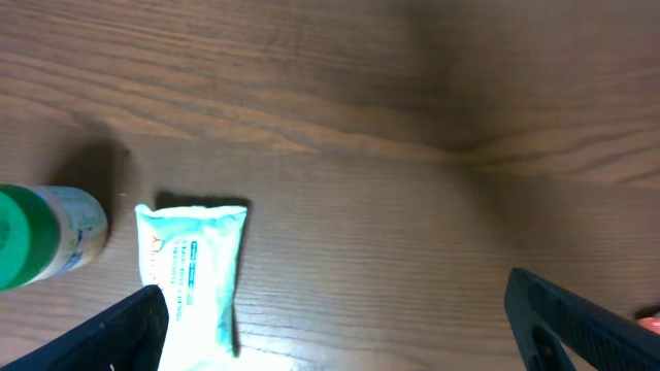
**Question:** Could you check whether the gripper is right or left of the pale green pouch seen at (189, 236) in this image?
1. left
2. right
**Answer:** 2. right

**Question:** is the jar seen at (54, 221) right of my fingertips?
1. No
2. Yes
**Answer:** 1. No

**Question:** Does pushing the gripper 60 millimetres ahead make its fingertips undershoot the jar seen at (54, 221)?
1. No
2. Yes
**Answer:** 2. Yes

